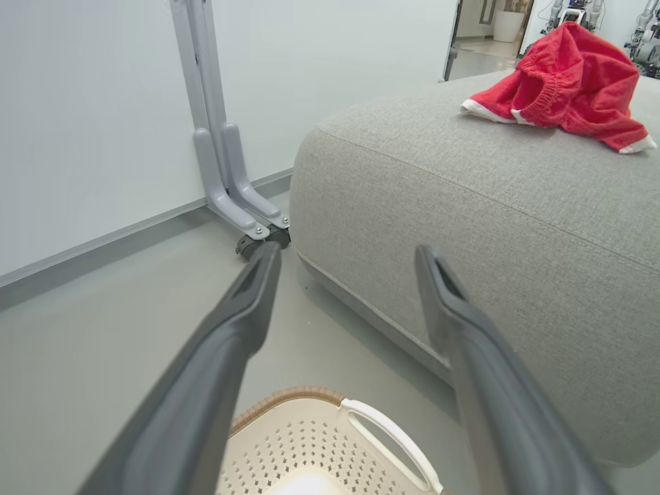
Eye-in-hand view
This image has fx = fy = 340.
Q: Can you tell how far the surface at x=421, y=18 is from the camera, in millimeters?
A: 1032 millimeters.
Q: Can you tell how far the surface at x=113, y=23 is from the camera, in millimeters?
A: 509 millimeters.
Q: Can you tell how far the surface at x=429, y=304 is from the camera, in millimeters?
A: 94 millimeters.
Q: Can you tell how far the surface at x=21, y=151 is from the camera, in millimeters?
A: 500 millimeters.
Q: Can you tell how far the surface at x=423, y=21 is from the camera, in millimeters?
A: 1048 millimeters.
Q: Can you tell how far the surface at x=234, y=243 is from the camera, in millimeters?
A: 761 millimeters.
